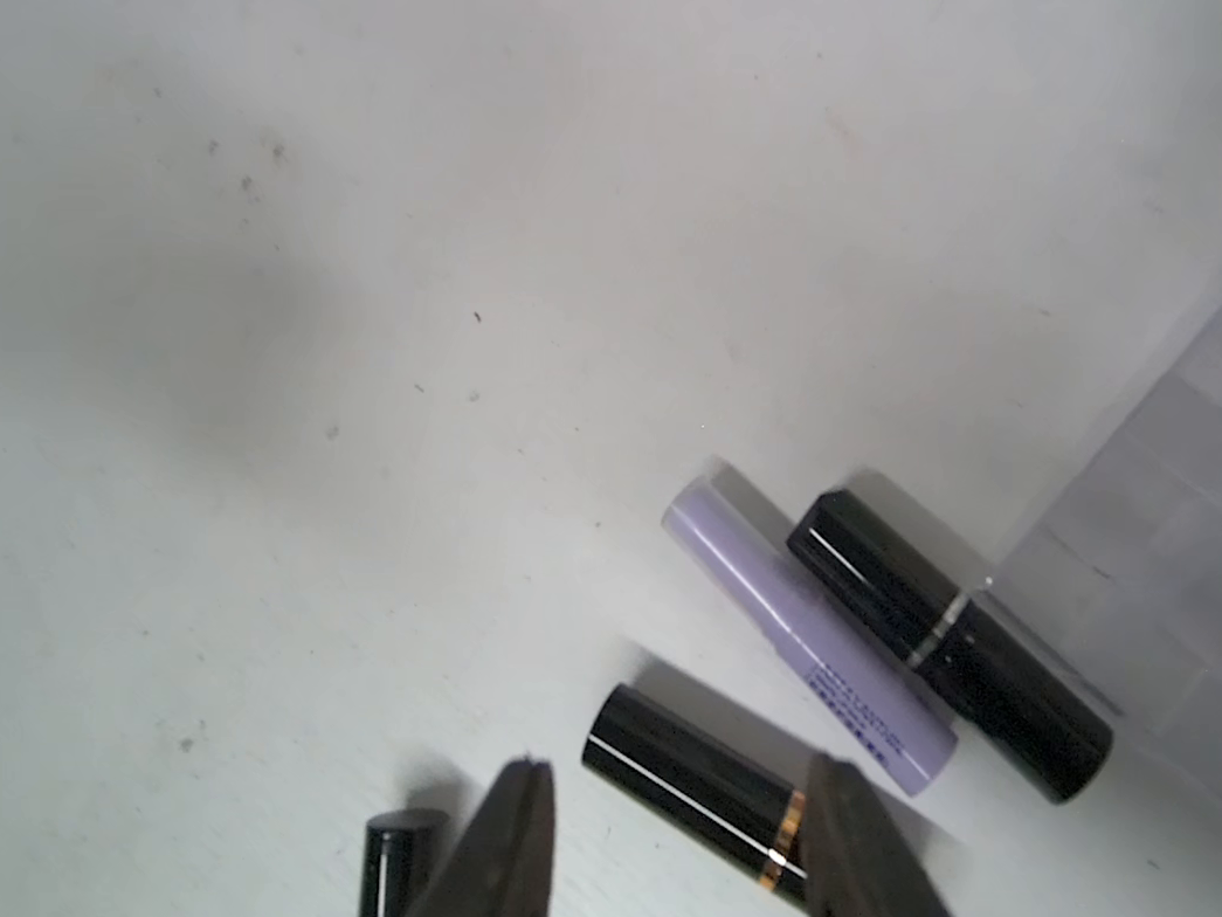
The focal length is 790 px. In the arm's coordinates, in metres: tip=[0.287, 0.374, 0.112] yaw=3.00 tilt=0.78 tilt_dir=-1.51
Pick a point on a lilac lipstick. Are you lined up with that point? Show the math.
Lilac lipstick: pixel (810, 653)
Going straight down, the gripper lands at: (756, 707)
Gap right in the image ≈ 0.014 m
Gap up in the image ≈ 0.012 m
Image right, in the arm's axes = (cos(yaw), sin(yaw)) = (cos(3.00), sin(3.00)) = (-0.990, 0.141)
Image up, in the arm's axes = (-sin(yaw), cos(yaw)) = (-0.141, -0.990)
Move = gap right × image right + gap up × image up = 0.014 × (-0.990, 0.141) + 0.012 × (-0.141, -0.990) = (-0.016, -0.010) m
Target = tip + move = (0.287, 0.374) + (-0.016, -0.010) = (0.271, 0.364) m
Length of the move = √((-0.016)² + (-0.010)²) = 0.019 m
Lined up (within 0.02 m)? 0.019 < 0.02, so yes
